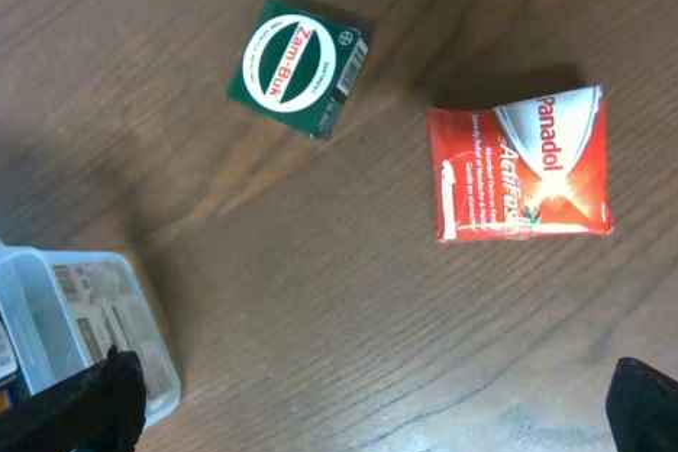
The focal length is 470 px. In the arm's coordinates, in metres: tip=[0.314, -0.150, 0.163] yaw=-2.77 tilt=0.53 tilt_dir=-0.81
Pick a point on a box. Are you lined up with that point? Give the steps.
Box: at (303, 57)
Going straight down, the gripper lands at: (445, 302)
Offset right in the image ≈ -0.075 m
Offset up in the image ≈ 0.135 m
Image right, in the arm's axes = (cos(yaw), sin(yaw)) = (cos(-2.77), sin(-2.77)) = (-0.932, -0.363)
Image up, in the arm's axes = (-sin(yaw), cos(yaw)) = (0.363, -0.932)
Move = offset right × image right + offset up × image up = -0.075 × (-0.932, -0.363) + 0.135 × (0.363, -0.932) = (0.119, -0.099) m
New position = tip + move = (0.314, -0.150) + (0.119, -0.099) = (0.433, -0.249) m
Length of the move = √(0.119² + (-0.099)²) = 0.155 m
Lined up (within 0.02 m)? 0.155 ≥ 0.02, so no
